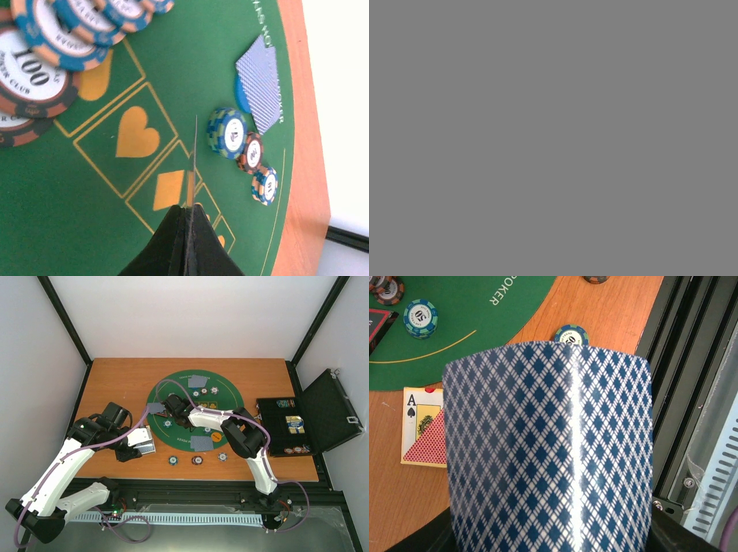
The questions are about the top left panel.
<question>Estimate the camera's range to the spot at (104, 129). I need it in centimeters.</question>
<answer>~11.7 cm</answer>
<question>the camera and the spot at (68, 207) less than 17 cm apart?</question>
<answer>yep</answer>
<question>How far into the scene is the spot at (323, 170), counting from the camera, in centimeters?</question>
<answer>~49.0 cm</answer>
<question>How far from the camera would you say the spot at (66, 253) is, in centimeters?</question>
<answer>~10.7 cm</answer>
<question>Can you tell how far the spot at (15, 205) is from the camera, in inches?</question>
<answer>~3.6 in</answer>
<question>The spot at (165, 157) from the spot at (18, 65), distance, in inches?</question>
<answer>~3.6 in</answer>
